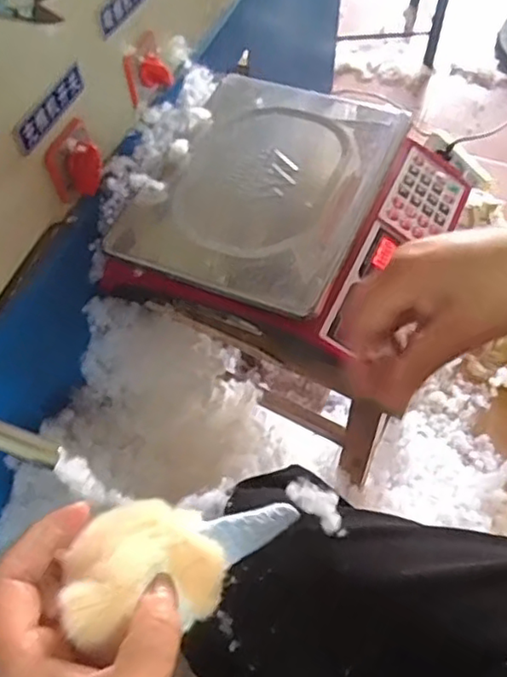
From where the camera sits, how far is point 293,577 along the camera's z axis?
412 mm

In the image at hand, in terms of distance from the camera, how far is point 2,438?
10.83 inches

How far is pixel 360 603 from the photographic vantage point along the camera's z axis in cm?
40.3

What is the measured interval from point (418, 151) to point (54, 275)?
0.423 metres

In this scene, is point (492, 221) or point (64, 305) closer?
point (64, 305)

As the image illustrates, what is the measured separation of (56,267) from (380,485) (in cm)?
57.3

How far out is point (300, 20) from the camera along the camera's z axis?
1653mm

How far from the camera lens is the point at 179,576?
0.853ft

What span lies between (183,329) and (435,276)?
415 millimetres

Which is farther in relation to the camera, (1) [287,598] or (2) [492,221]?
(2) [492,221]

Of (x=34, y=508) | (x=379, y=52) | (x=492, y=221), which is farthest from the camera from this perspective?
(x=379, y=52)

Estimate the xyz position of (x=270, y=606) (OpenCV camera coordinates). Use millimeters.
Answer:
(12, 184, 410)

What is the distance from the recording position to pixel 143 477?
645 millimetres

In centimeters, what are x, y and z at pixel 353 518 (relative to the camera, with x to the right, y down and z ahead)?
(7.3, 13.1, 44.0)

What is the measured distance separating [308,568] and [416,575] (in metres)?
0.074

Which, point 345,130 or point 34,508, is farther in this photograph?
point 345,130

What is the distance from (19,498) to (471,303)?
1.507ft

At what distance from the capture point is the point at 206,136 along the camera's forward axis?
0.702 meters

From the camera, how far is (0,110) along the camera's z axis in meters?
0.509

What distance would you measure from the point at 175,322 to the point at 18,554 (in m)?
0.462

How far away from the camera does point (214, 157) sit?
0.691m

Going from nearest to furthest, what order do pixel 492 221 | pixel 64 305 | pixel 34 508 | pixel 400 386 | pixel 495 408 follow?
pixel 400 386 → pixel 34 508 → pixel 64 305 → pixel 495 408 → pixel 492 221

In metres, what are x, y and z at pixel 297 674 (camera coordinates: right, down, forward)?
(0.031, 0.232, 0.410)
